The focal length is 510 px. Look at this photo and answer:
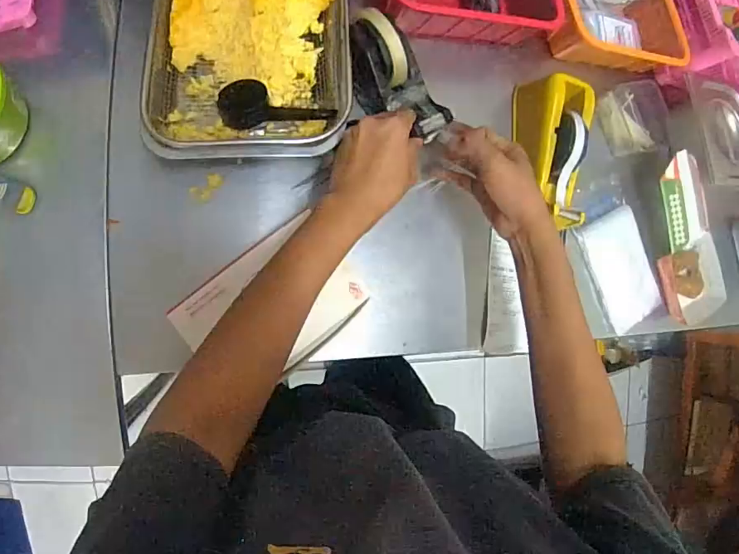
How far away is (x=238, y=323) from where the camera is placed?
1.268 feet

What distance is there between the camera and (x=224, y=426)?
35.8 centimetres

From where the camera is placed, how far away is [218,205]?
1.972ft

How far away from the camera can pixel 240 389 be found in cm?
37.4

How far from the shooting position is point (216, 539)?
251 mm

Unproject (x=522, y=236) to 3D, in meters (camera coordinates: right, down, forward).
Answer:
(0.146, -0.041, 0.474)

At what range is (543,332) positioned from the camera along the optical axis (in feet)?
1.465

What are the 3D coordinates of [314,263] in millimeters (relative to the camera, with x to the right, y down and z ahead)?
(-45, -11, 421)

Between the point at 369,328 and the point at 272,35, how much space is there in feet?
1.155

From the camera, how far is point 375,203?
1.481ft

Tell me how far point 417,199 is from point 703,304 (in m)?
0.481

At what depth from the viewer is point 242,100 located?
50.7 cm

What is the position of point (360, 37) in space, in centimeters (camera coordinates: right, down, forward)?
(-0.7, -25.9, 51.0)

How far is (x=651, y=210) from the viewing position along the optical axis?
0.662 metres
